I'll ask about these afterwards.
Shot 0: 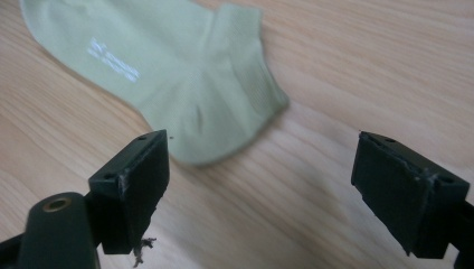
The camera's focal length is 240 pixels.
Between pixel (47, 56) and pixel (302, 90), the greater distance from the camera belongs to pixel (47, 56).
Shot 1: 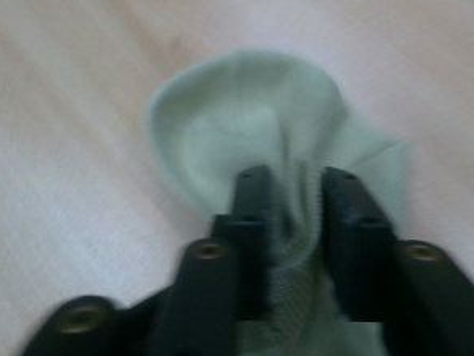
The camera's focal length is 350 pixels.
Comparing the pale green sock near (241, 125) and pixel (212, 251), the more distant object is the pale green sock near (241, 125).
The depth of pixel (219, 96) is 10.2 centimetres.
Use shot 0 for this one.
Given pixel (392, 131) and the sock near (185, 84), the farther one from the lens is the sock near (185, 84).
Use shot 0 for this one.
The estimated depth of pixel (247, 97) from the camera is 14.3 centimetres.
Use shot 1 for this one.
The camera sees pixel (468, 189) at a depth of 11.1 centimetres.
